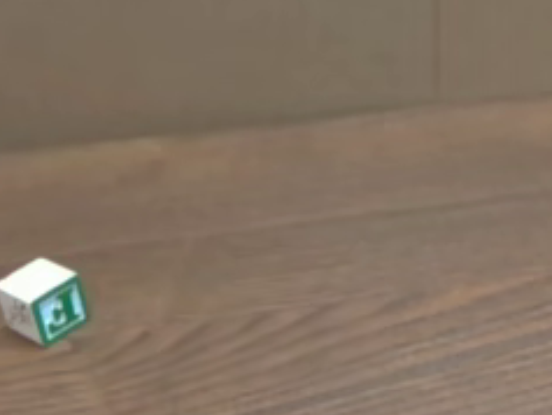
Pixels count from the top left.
Operator: If you measured from the camera, how much farther would the surface at (147, 266) be than the surface at (122, 402)?
Robot: I'd say 3.8 inches.
Operator: Tell me the distance from the viewpoint to the surface at (450, 183).
Robot: About 19.6 inches.
Operator: Is the surface at (143, 369) further away from the camera than the surface at (133, 220)? Reply YES or NO.
Robot: NO
Operator: Is the distance from the camera to the surface at (473, 369) greater than the distance to the surface at (525, 115)? Reply YES or NO.
Robot: NO
Operator: Any idea how far the surface at (133, 220) is from the surface at (450, 183)?
Robot: That's roughly 8.2 inches.
Operator: What's the 3D distance the surface at (525, 115) to the surface at (122, 402)?
Robot: Around 15.1 inches, point to point.
